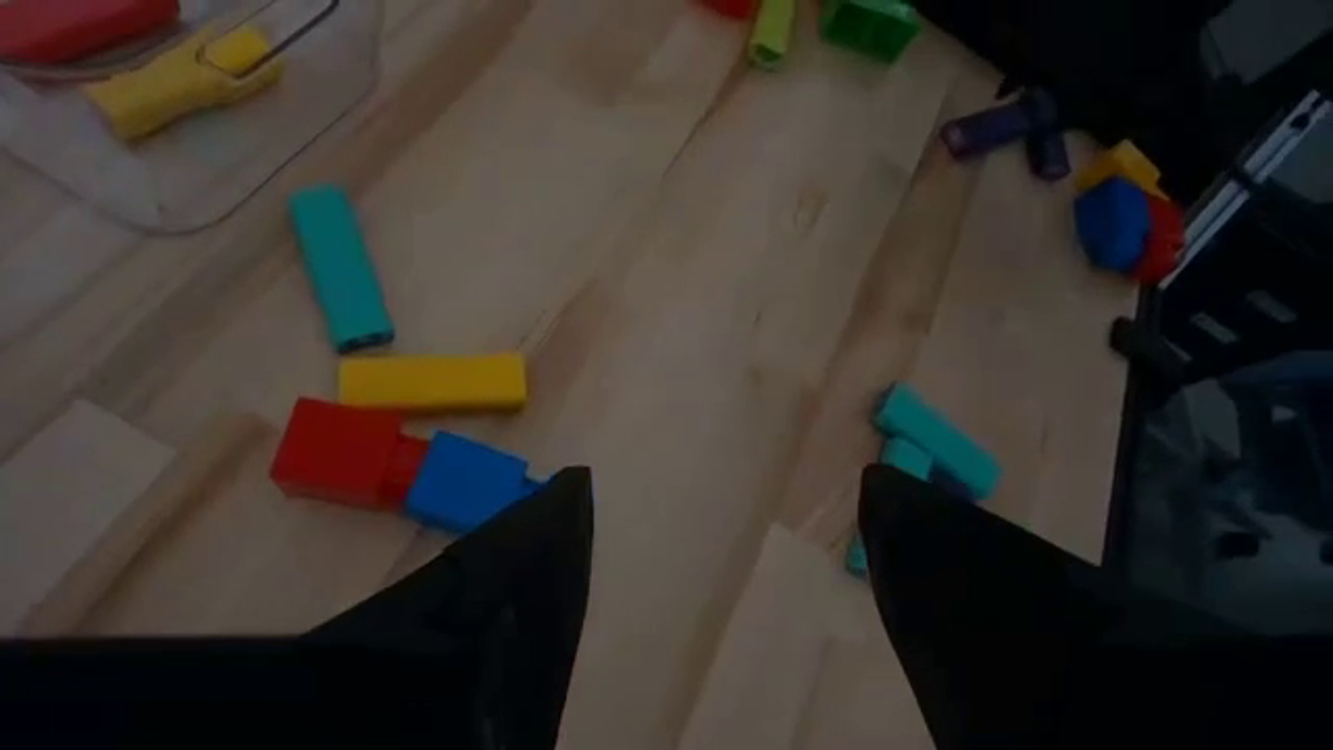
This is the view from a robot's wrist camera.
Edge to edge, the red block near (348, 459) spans 48 millimetres.
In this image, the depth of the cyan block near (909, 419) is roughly 363 millimetres.
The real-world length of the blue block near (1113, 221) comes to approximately 67 millimetres.
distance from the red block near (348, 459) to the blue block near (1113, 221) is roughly 508 millimetres
